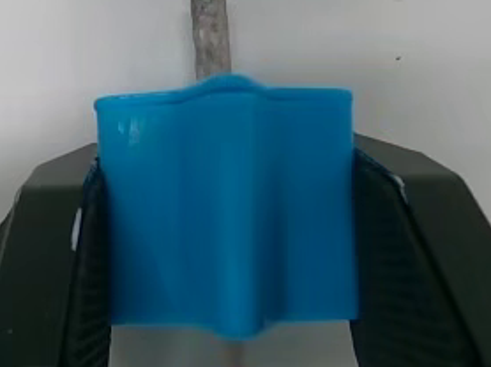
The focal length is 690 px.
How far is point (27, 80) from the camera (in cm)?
10.4
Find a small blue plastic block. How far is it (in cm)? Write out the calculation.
Location: (226, 168)
Edge pixels: (222, 77), (235, 337)
Apparent size = √((235 − 222)² + (337 − 77)²) = 260 px
Physical size ≈ 3.0 cm
Depth = focal length × physical size / apparent size = 690 × 3.0 / 260 = 8.0 cm
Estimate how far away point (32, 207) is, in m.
0.074
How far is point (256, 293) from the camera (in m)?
0.079
